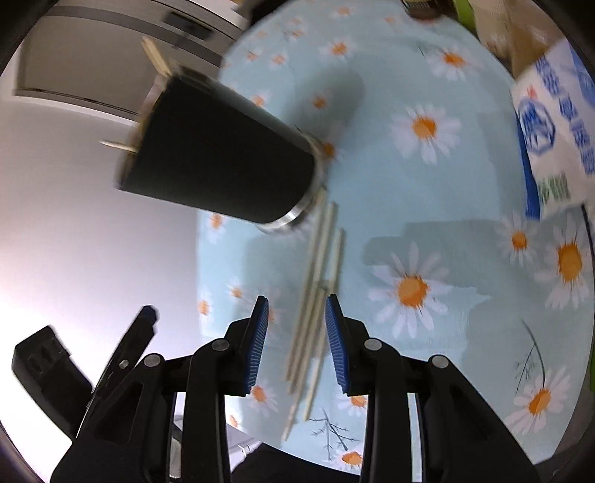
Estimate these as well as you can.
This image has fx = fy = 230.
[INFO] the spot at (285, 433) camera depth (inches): 8
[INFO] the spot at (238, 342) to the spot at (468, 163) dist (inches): 7
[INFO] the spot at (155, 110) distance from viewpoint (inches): 4
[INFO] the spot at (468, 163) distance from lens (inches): 5
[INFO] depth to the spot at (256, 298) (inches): 10
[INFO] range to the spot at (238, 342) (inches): 3
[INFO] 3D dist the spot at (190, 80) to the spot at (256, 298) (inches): 9
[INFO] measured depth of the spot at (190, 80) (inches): 4
